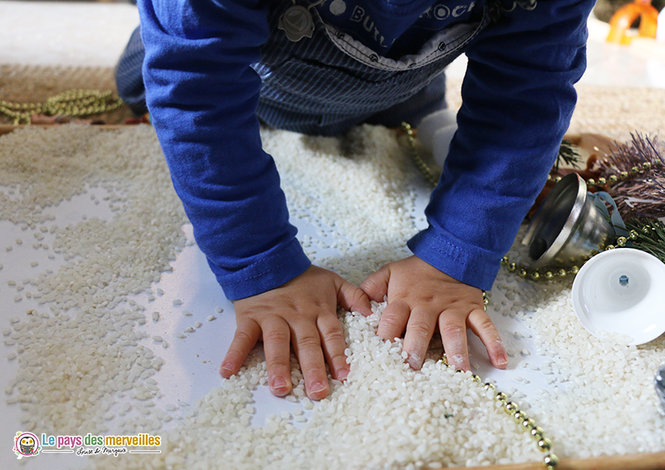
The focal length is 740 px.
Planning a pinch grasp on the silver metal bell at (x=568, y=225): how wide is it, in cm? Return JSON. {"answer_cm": 6.5}
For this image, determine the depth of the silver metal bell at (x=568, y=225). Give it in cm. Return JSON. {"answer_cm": 45.0}
